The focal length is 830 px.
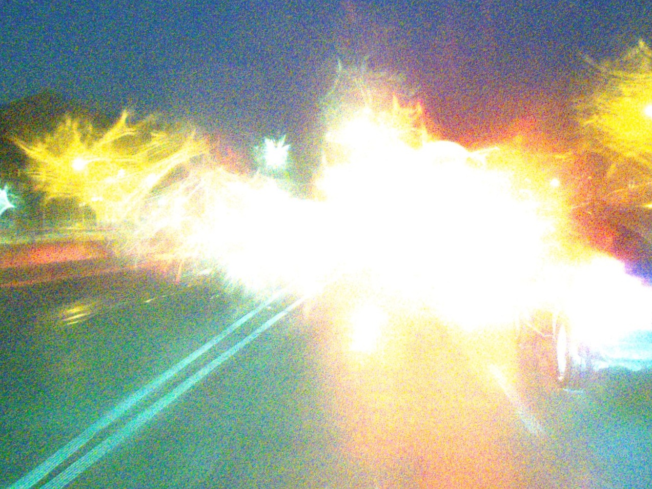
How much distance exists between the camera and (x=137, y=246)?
26470mm

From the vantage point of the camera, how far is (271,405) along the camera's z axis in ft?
23.1

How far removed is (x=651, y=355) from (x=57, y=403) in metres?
4.95

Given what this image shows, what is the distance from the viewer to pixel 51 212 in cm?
7228

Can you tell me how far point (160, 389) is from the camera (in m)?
7.80

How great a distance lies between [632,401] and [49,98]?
39.9 meters

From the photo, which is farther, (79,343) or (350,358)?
(79,343)

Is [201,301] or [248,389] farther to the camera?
[201,301]

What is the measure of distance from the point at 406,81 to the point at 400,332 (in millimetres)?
62548

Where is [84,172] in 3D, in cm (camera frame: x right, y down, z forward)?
(-2043, -582, 7225)

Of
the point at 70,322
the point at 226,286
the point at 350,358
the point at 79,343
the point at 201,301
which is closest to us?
the point at 350,358

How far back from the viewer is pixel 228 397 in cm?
743

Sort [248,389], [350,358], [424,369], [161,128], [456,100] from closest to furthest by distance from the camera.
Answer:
[248,389] < [424,369] < [350,358] < [161,128] < [456,100]

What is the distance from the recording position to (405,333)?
1146 cm

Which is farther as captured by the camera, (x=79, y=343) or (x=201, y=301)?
(x=201, y=301)

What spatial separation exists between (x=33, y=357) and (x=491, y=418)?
5.24 m

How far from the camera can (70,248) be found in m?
21.7

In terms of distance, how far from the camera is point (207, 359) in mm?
9485

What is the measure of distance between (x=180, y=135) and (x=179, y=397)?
4091 cm

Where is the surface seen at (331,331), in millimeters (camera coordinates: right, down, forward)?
(88, 1194, 11965)

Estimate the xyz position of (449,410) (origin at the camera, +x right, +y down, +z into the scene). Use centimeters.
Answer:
(103, 133, 691)

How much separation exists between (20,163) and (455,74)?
35.9m

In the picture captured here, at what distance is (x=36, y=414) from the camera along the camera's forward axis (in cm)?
670
